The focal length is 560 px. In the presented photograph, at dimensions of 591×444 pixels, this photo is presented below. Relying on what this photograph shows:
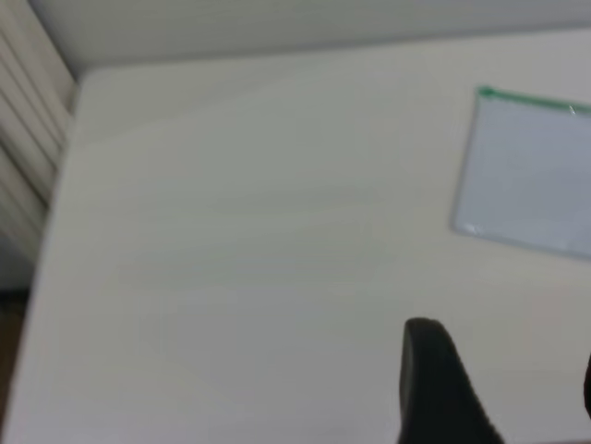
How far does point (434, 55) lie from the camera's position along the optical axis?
2.560 feet

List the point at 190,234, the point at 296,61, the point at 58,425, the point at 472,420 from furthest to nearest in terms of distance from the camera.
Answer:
the point at 296,61
the point at 190,234
the point at 58,425
the point at 472,420

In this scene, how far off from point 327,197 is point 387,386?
0.230 metres

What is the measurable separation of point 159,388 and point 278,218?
0.227 m

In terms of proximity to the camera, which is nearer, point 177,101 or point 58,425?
point 58,425

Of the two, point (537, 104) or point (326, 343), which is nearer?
point (326, 343)

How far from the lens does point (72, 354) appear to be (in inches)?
23.38

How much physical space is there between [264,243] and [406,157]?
0.681 feet

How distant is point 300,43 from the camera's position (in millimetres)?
830

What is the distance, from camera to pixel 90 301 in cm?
62.3

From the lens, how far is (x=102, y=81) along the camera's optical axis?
0.791 meters

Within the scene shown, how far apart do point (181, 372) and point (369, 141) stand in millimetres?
357

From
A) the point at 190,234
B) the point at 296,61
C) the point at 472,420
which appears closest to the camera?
the point at 472,420

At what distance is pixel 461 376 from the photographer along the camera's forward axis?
102mm

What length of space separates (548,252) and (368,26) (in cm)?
40.4

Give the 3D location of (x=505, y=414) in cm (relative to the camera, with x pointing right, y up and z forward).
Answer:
(19.4, -17.8, 54.5)

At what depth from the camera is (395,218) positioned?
657 millimetres

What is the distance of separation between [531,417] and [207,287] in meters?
0.352

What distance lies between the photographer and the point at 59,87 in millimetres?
810

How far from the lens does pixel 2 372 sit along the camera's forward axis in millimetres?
851

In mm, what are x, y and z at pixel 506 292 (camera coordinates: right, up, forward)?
(218, -68, 607)

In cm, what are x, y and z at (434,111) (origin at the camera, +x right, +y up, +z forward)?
(17.1, 15.1, 73.1)

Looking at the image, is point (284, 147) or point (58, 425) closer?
point (58, 425)
